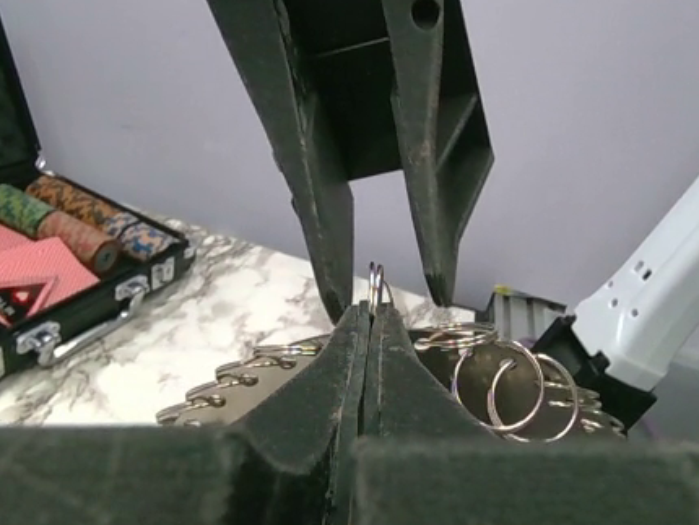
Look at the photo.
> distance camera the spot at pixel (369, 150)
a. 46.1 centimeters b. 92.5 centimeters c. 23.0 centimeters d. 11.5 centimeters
c
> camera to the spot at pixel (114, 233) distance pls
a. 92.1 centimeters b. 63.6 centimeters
b
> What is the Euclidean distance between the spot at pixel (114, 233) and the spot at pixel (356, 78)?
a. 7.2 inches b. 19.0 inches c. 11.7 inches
b
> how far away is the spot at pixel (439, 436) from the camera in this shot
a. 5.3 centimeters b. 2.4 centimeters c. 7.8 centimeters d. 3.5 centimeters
c
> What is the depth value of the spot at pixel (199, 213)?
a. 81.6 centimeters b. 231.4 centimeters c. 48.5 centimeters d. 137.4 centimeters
a
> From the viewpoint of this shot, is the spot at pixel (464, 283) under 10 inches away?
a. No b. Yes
a
